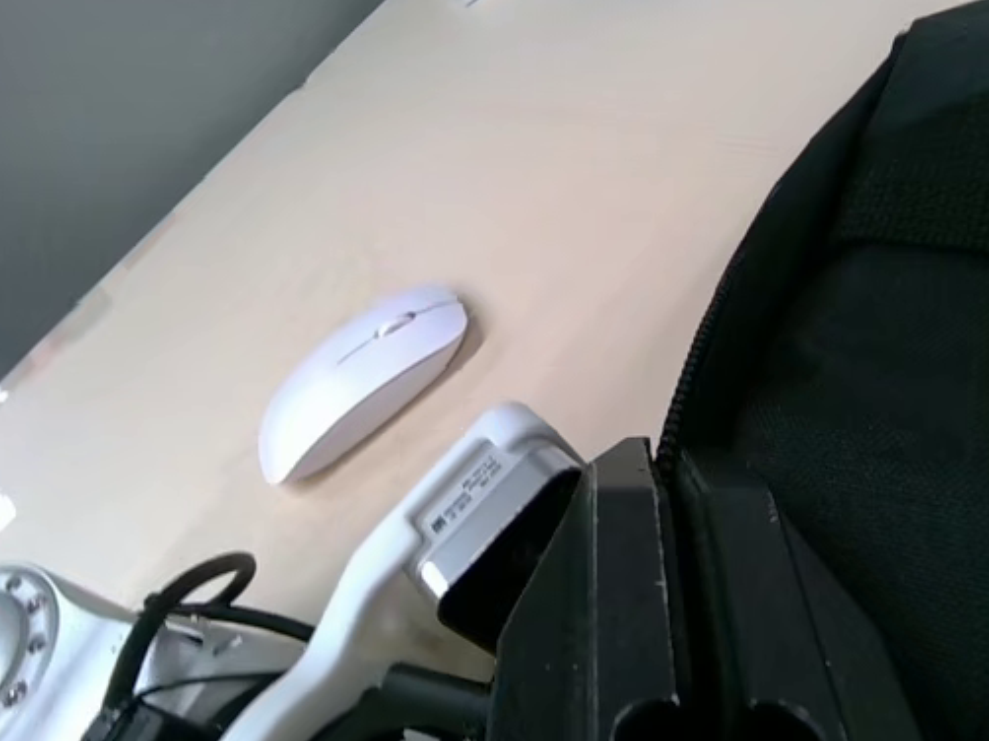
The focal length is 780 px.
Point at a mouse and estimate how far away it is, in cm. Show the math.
Position in the image: (377, 363)
Edges: (260, 460), (455, 297)
Size in pixels = √((455 - 260)² + (460 - 297)²) = 254 px
True size ≈ 10.4 cm
Depth = focal length × true size / size in pixels = 780 × 10.4 / 254 = 31.9 cm
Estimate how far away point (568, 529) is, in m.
0.077
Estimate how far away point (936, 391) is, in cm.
10.4
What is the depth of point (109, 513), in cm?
36.3
